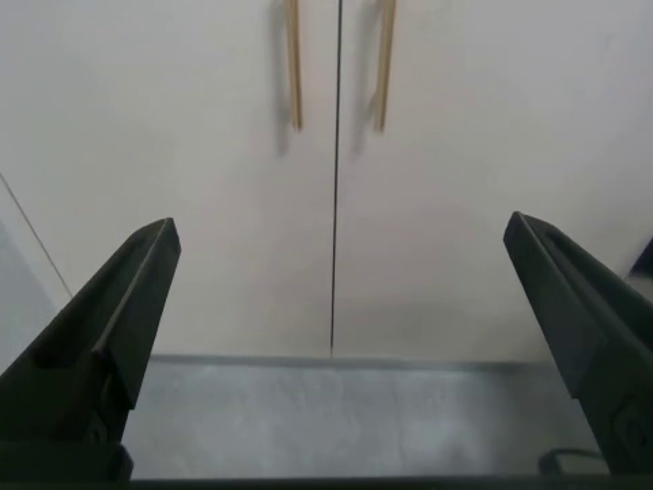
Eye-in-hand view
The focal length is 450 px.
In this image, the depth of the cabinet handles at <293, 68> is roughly 39.5 centimetres.
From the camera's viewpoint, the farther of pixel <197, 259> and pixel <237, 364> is pixel <237, 364>.
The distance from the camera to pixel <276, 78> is 41.9 centimetres.
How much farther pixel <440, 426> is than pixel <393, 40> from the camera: 37.1 centimetres.
